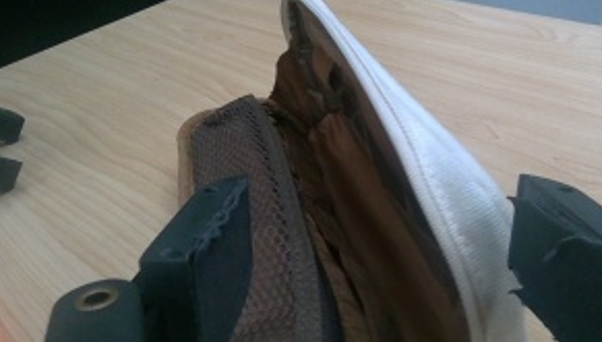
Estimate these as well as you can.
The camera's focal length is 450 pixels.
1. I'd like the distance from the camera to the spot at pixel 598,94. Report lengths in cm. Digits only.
32.1
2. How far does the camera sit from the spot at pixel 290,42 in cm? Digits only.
27.8
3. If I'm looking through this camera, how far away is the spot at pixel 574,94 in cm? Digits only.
32.5
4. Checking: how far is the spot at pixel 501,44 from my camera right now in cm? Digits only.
40.2
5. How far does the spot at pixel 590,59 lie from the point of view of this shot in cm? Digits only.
36.2
